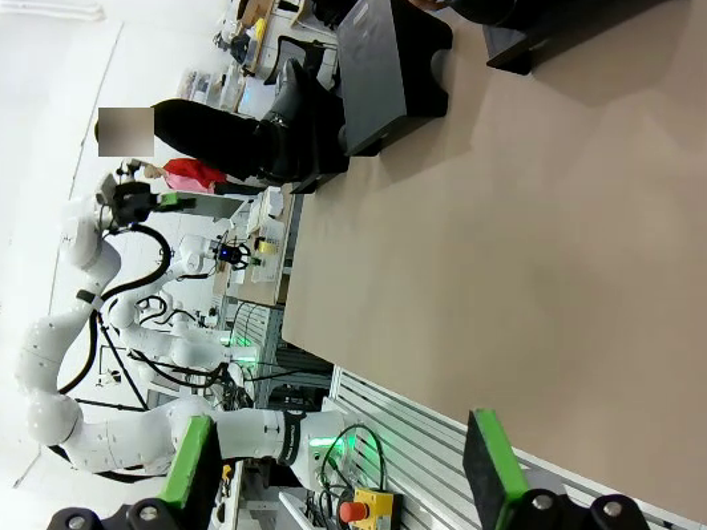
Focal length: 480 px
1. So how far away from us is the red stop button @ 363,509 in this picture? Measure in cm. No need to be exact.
It's roughly 77 centimetres from the lens.
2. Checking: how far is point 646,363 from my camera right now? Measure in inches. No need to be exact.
Approximately 12 inches.
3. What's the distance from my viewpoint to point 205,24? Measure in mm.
About 5189 millimetres.
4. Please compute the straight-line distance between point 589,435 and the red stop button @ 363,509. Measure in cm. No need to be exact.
Looks like 55 centimetres.
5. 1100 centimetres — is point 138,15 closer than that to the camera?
Yes
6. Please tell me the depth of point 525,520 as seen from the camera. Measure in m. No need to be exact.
I'd say 0.10 metres.
